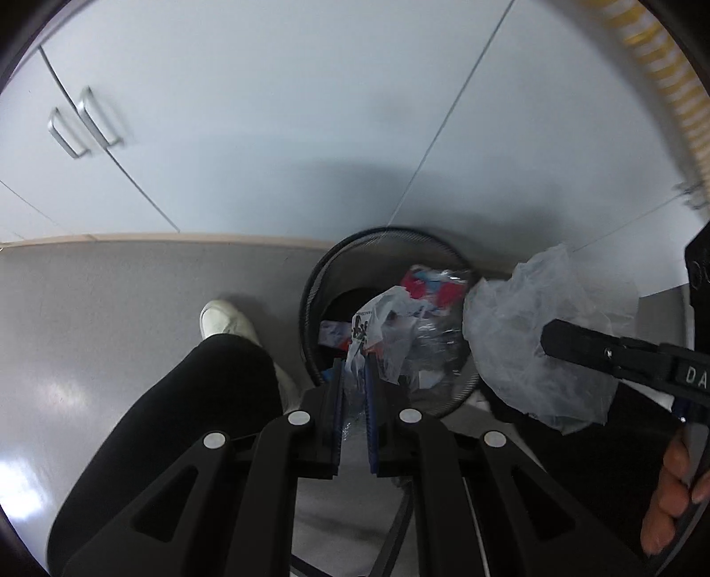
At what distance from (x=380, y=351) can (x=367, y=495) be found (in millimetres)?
577

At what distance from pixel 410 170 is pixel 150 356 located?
65.3 cm

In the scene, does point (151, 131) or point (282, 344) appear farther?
point (282, 344)

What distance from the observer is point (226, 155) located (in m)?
0.256

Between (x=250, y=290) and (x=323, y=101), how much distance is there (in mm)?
449

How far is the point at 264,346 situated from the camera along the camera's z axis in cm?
54.7

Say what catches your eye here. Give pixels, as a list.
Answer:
- printed clear wrapper (377, 324)
- black mesh bin (311, 284)

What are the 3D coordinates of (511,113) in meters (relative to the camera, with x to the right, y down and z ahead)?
(0.135, -0.157, 0.169)

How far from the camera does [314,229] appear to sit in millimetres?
464

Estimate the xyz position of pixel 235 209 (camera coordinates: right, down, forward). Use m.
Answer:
(-0.190, -0.136, 0.391)

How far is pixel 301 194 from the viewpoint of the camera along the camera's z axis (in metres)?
0.348

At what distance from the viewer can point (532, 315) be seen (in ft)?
0.570

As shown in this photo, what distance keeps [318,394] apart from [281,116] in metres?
0.235

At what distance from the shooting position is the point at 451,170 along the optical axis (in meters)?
0.268

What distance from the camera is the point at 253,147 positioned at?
0.248m

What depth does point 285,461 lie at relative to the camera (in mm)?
58

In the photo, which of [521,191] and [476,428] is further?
[476,428]

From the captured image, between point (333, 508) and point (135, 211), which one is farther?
point (333, 508)
